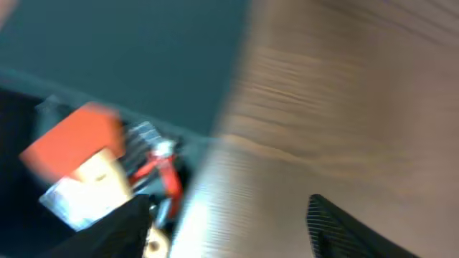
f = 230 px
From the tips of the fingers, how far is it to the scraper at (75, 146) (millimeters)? ~219 millimeters
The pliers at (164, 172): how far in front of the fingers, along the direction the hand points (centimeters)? ~14.9 centimeters
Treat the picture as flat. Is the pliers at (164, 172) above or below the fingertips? Above
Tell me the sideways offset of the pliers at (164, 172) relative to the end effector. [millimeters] 73 millimeters left
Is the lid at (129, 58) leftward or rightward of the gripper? Left
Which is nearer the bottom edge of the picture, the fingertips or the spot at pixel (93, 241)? The spot at pixel (93, 241)
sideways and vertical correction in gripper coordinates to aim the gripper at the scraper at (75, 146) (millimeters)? 161 millimeters left, then 48 millimeters down
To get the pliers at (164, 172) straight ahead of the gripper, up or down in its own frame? Down
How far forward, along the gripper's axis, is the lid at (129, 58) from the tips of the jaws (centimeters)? ~14.3 centimeters
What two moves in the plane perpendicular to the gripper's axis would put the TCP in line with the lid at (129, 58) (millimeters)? 89 millimeters left, then 42 millimeters up
